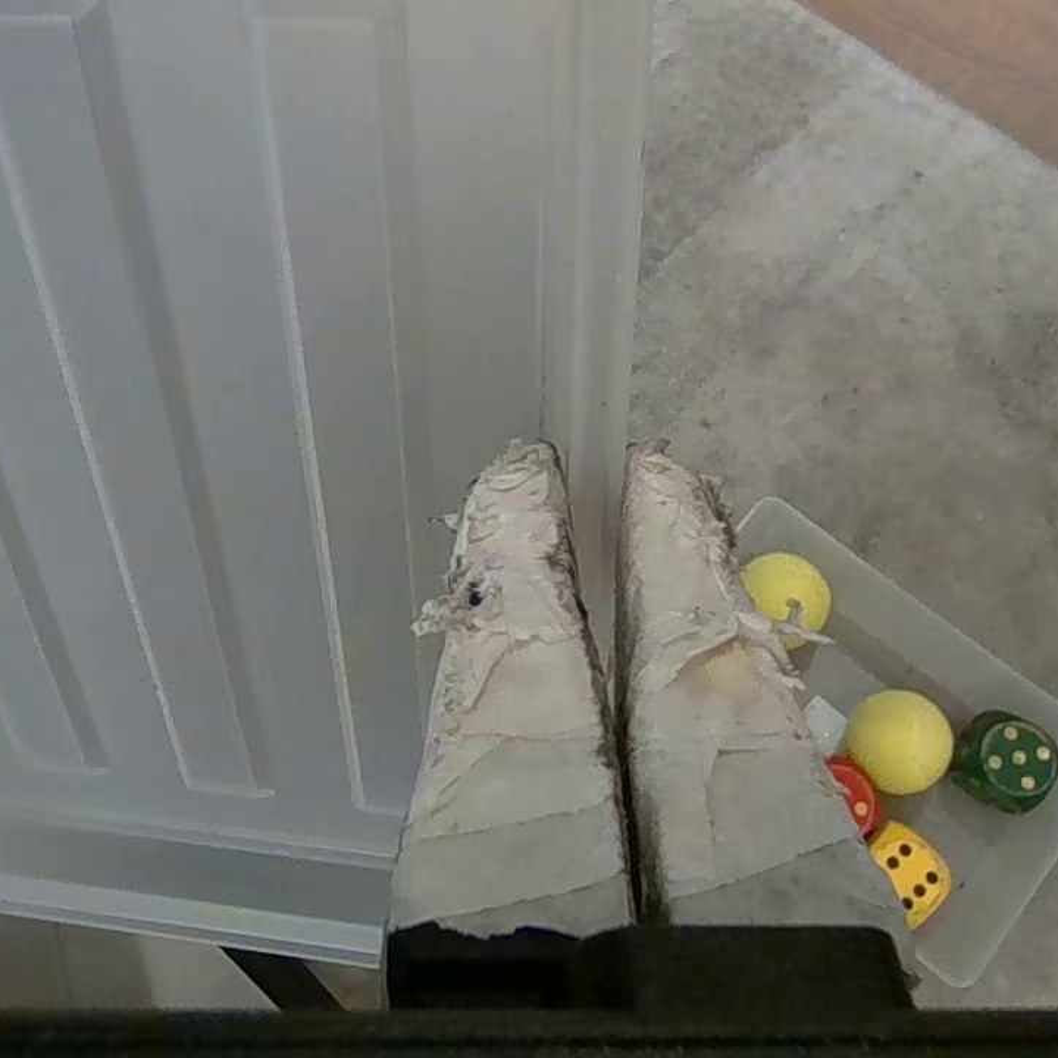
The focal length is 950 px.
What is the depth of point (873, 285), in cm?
75.7
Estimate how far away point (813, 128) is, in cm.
81.4
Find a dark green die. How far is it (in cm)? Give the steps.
Position in the image: (1007, 760)
Edge pixels: (989, 805), (1024, 719)
Size in the image = sqrt((1024 - 989)^2 + (805 - 719)^2) = 93 px
True size: about 5.8 cm
Distance = focal length * true size / size in the image = 950 * 5.8 / 93 = 59.2 cm
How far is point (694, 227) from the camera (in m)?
0.79
